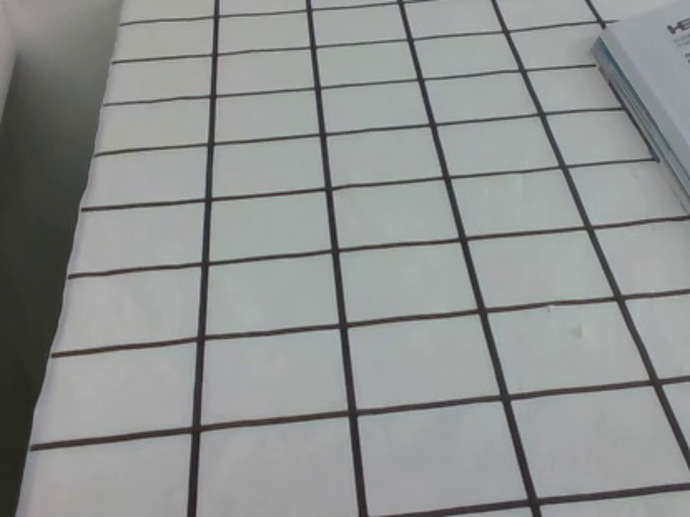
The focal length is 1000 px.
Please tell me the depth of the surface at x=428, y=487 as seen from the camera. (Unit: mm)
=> 303 millimeters.
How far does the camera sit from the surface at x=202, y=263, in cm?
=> 39.0 centimeters.
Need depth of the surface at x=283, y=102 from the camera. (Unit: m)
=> 0.476 meters.
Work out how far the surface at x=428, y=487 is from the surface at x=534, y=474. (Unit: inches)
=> 1.3 inches.
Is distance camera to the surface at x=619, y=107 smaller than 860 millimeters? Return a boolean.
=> True
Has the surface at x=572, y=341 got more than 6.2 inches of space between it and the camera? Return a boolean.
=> True
